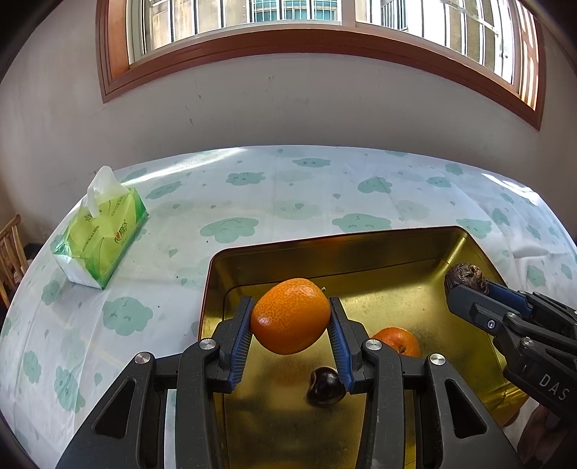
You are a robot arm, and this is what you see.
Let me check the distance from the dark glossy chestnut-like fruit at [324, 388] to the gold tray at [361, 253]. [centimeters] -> 11.3 centimeters
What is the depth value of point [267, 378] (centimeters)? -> 13.5 centimeters
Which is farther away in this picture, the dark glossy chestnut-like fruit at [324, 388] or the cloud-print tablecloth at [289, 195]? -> The cloud-print tablecloth
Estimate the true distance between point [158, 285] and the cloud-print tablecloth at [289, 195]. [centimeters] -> 20.0 centimeters
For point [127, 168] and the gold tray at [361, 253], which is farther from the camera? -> Point [127, 168]
